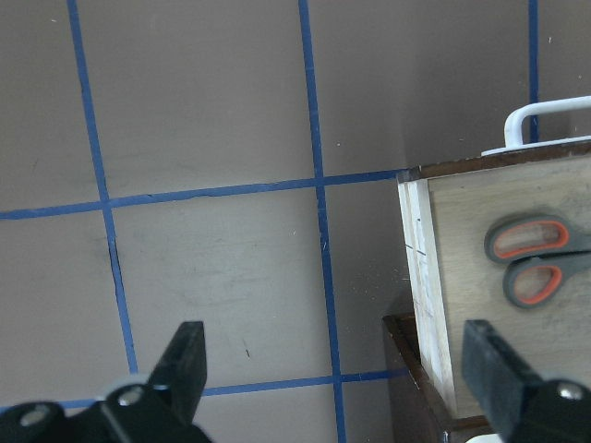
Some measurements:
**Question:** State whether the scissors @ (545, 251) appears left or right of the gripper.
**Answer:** right

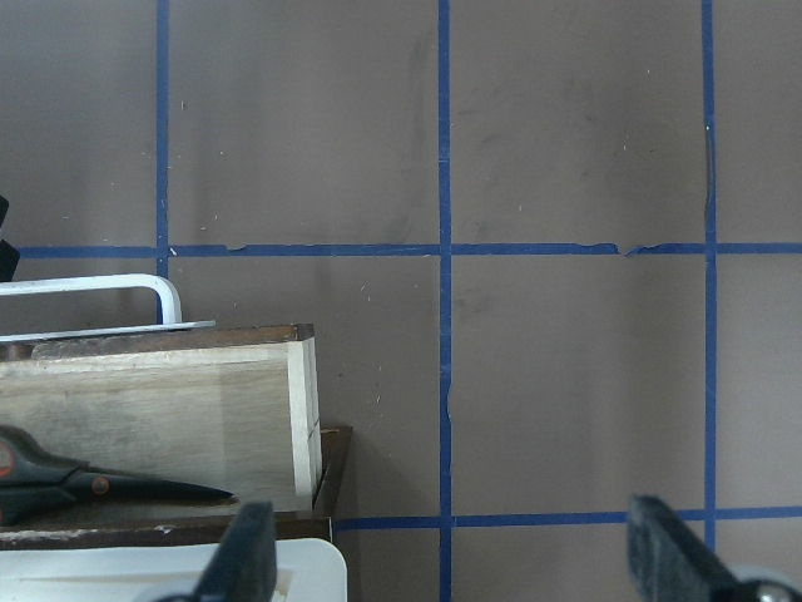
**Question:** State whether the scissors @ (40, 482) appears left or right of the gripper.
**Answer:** left

